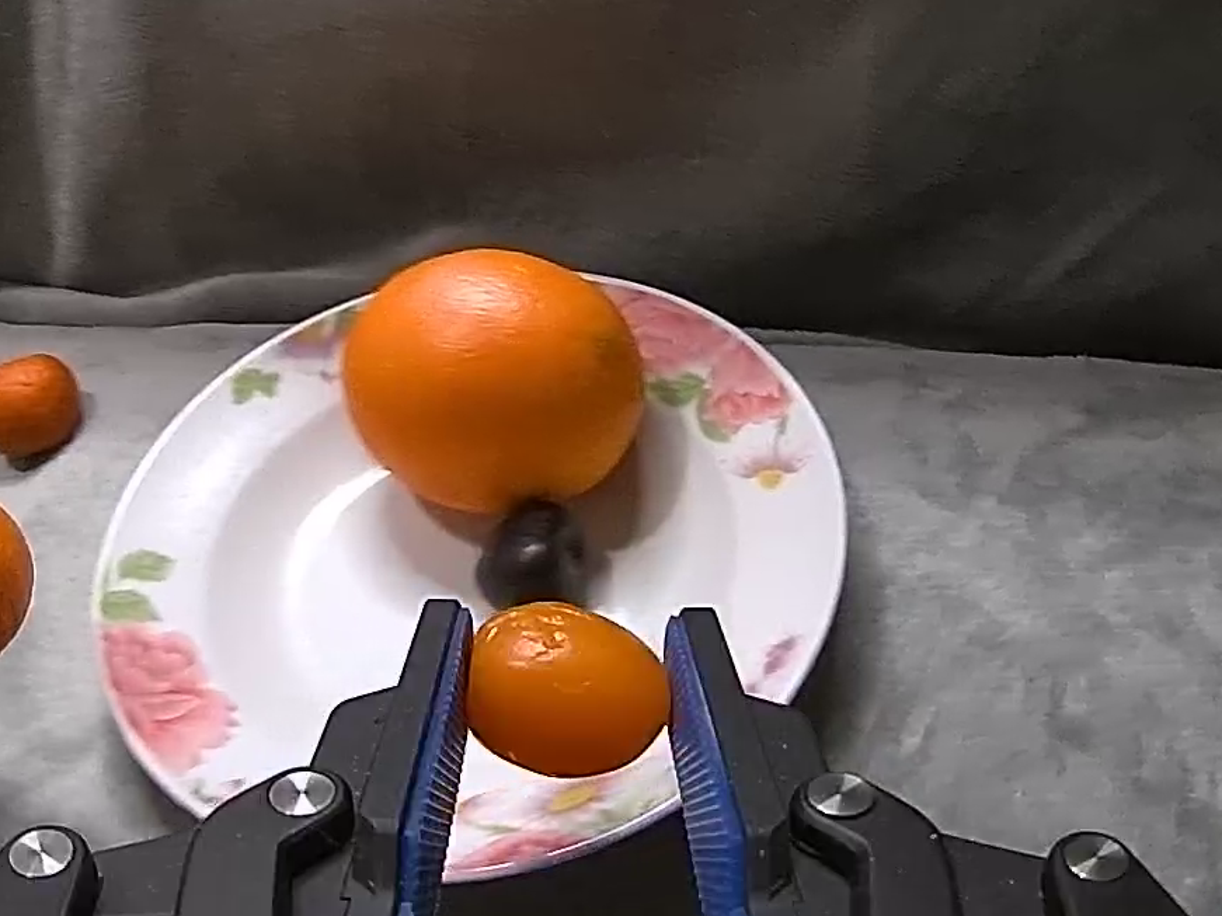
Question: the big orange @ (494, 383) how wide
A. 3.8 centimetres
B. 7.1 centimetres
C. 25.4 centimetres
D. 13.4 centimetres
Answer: B

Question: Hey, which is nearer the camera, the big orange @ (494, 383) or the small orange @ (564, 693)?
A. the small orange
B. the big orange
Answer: A

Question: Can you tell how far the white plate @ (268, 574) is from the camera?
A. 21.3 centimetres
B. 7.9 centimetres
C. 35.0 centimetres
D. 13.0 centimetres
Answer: A

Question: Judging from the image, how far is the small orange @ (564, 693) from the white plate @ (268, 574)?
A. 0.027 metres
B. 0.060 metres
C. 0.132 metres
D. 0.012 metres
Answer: C

